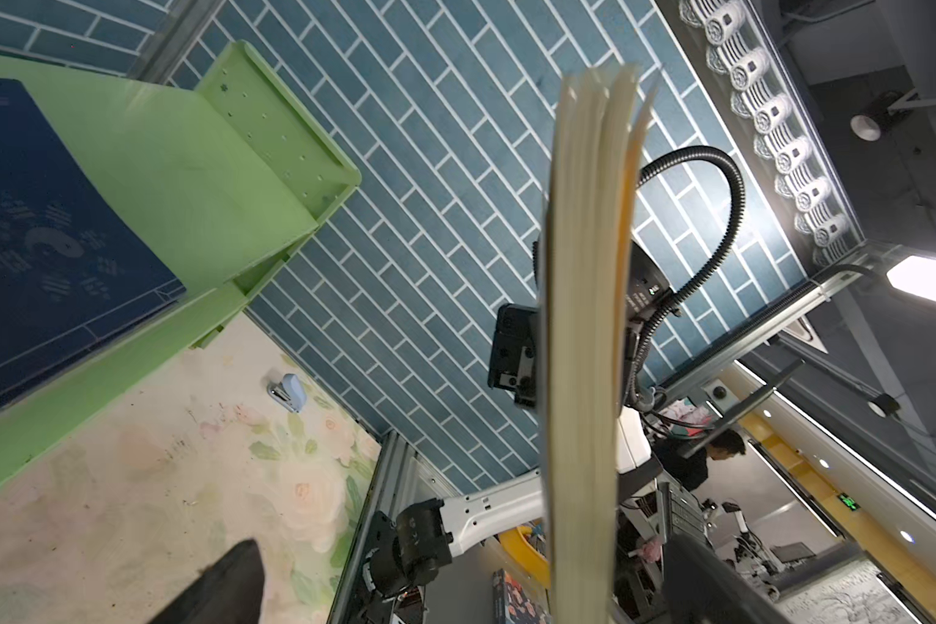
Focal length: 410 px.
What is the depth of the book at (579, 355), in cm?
8.5
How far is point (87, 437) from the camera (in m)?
0.438
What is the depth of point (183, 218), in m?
0.336
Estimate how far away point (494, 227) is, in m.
0.753
